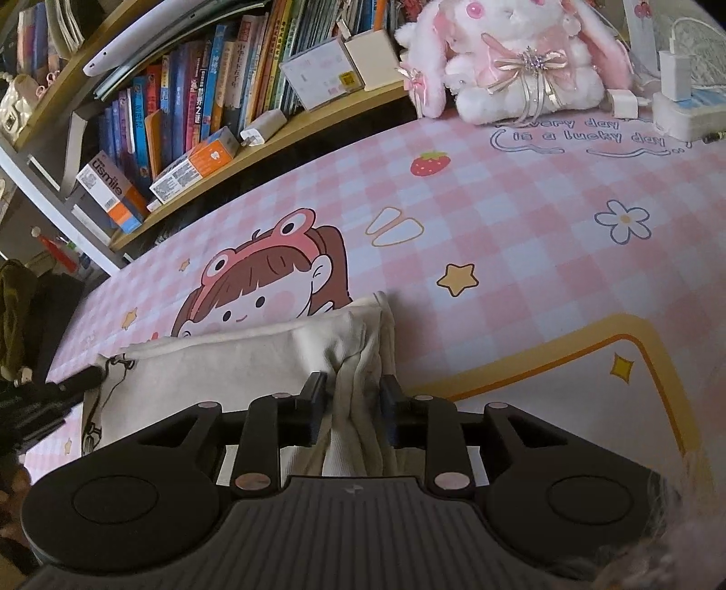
Query: i need the depth for the surface at (458, 86)
Reply in plain English.
Result: I'd say 0.276 m.
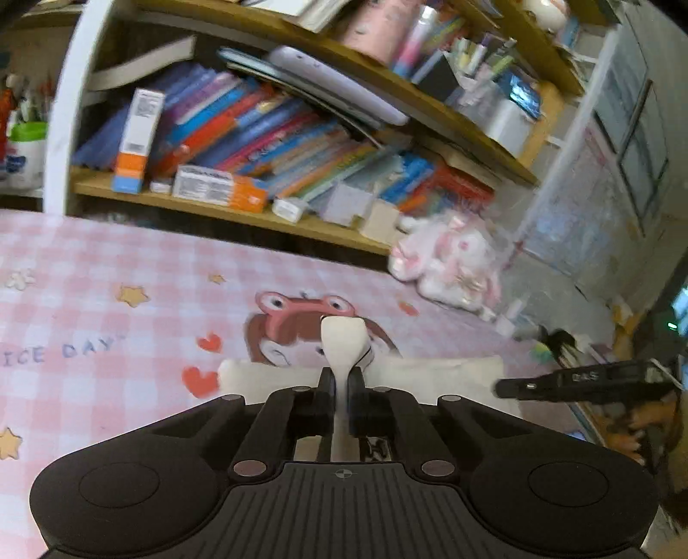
Query: i need the depth for the surface at (163, 300)
Reply in plain English.
Result: I'd say 0.275 m.
